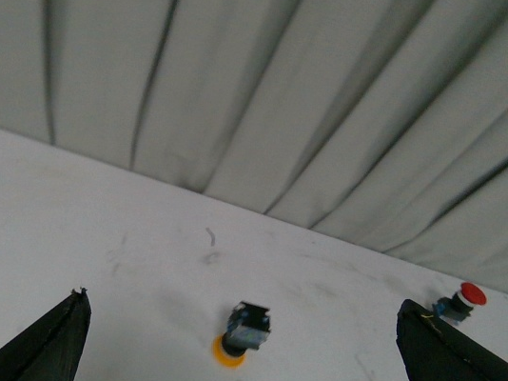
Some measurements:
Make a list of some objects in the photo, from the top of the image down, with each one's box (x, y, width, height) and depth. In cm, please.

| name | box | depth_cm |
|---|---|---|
| black and red object | [433, 282, 54, 42] | 54.7 |
| black and orange object | [212, 301, 58, 68] | 36.4 |

